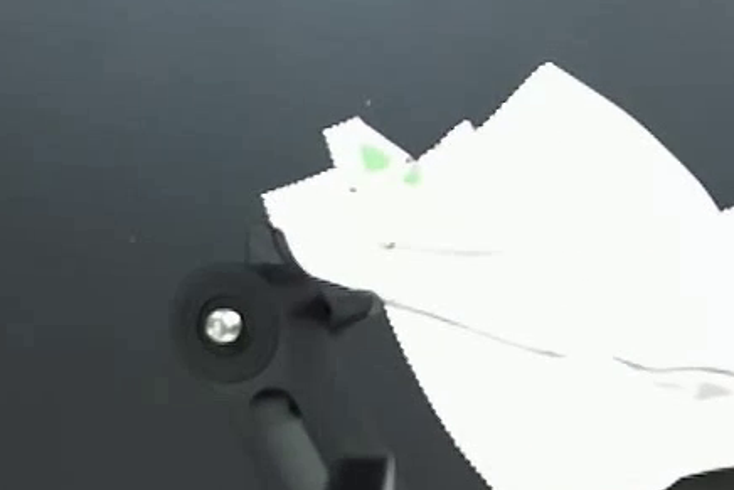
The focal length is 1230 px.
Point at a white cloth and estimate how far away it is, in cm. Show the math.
Position in the image: (578, 290)
Edge pixels: (428, 401), (693, 177)
Size in pixels = √((693 − 428)² + (401 − 177)²) = 347 px
Real size ≈ 13.1 cm
Distance = focal length × real size / size in pixels = 1230 × 13.1 / 347 = 46.4 cm
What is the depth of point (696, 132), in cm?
45.5
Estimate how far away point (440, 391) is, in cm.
47.6
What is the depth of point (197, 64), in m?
0.487
